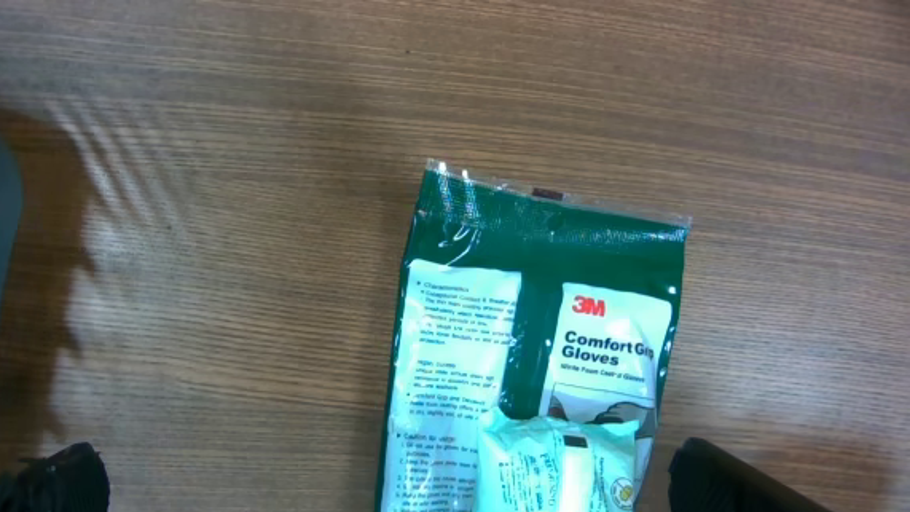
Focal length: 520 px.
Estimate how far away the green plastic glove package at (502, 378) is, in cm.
24.8
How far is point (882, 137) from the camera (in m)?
0.281
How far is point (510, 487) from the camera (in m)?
0.202
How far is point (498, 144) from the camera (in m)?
0.256
